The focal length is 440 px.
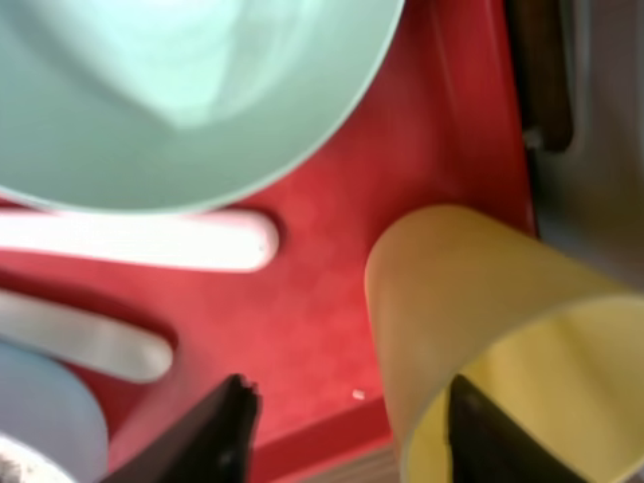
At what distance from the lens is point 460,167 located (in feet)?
0.501

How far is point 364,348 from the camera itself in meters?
0.185

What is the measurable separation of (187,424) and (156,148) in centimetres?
7.6

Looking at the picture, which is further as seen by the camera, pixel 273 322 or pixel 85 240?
pixel 273 322

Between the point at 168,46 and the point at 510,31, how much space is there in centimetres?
10.1

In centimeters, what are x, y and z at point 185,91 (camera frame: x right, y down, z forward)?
(-4.0, -4.4, 13.0)

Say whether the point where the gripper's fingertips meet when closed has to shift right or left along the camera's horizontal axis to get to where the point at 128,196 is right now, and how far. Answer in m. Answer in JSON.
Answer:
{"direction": "left", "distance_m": 0.050}

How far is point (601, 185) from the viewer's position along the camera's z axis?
125 mm

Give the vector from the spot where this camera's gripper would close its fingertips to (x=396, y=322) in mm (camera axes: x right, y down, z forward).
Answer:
(15, -12, 23)

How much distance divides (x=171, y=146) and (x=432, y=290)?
0.079m

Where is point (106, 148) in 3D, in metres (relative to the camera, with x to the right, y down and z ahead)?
(-0.056, -0.024, 0.116)

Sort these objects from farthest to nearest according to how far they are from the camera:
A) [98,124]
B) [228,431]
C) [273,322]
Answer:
1. [273,322]
2. [98,124]
3. [228,431]

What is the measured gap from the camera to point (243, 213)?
149 mm

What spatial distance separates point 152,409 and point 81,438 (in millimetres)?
31

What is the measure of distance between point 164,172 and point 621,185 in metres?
0.124

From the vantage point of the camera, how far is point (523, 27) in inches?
4.88

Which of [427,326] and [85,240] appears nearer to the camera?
[427,326]

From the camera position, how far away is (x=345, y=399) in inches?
7.75

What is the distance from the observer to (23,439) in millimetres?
136

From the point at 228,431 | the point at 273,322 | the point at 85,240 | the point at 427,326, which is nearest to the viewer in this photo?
the point at 228,431

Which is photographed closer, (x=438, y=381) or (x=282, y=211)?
(x=438, y=381)

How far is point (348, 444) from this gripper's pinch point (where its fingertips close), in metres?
0.113

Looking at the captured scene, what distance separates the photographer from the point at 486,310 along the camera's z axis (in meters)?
0.092

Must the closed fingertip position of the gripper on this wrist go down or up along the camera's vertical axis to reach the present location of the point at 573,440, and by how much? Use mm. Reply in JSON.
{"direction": "down", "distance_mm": 26}

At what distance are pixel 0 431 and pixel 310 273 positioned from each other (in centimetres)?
10.5

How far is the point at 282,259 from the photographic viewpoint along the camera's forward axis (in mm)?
162

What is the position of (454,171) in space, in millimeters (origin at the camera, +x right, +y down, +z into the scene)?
(48, -25, 154)
